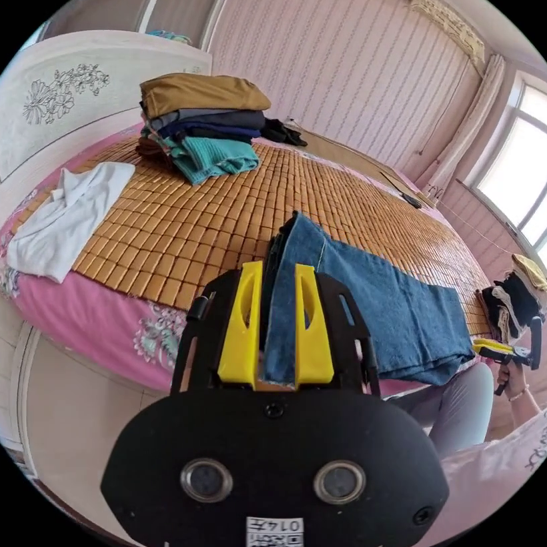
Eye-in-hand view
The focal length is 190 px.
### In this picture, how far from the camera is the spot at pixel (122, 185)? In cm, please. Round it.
35

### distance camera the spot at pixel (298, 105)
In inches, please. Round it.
55

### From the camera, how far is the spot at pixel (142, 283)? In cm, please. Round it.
25

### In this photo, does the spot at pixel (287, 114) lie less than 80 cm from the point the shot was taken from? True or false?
false

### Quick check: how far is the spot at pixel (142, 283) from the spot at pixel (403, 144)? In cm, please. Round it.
260

